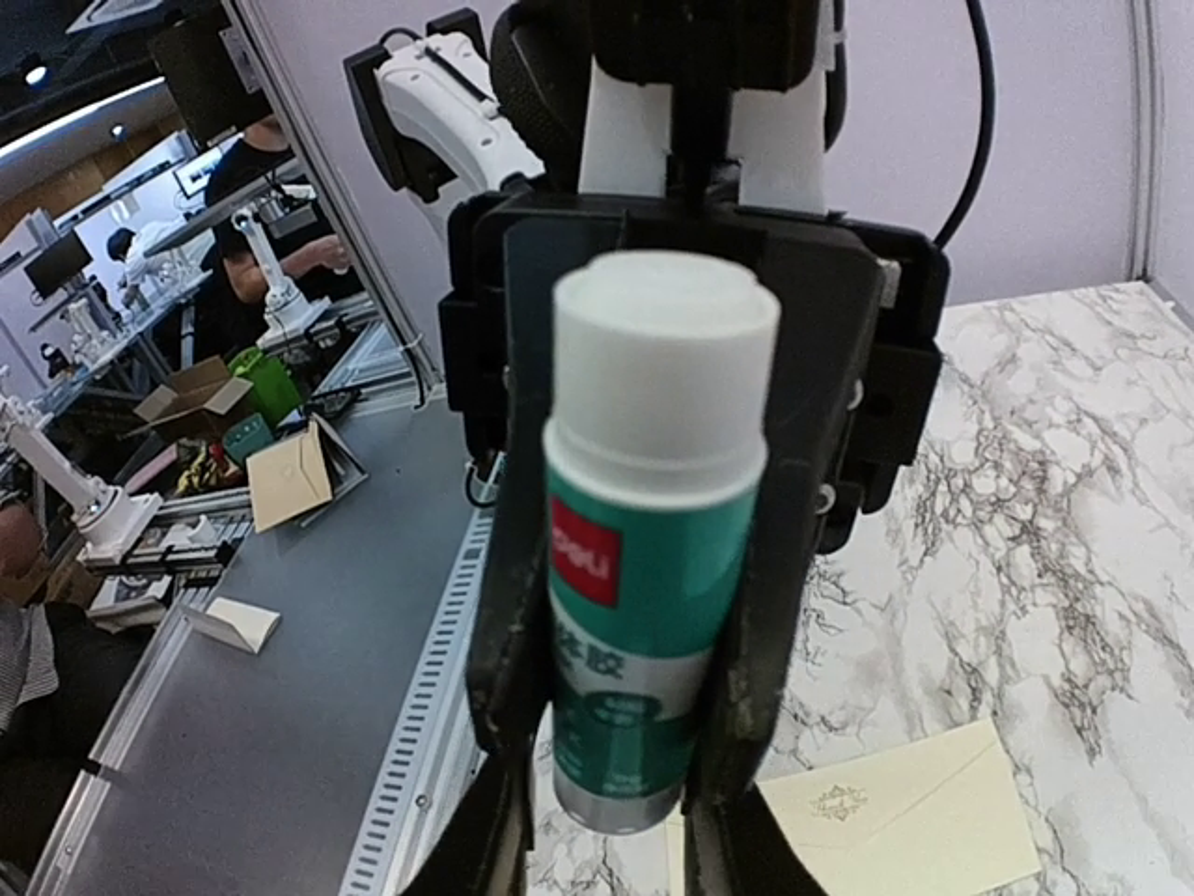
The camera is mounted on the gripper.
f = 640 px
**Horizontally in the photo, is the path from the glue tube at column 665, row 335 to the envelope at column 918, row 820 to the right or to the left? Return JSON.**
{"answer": "right"}

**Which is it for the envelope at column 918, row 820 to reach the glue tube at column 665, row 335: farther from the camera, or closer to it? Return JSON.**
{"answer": "closer"}

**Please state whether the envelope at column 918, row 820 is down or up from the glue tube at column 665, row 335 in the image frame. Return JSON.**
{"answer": "down"}

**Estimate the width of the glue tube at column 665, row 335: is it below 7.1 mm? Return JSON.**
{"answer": false}

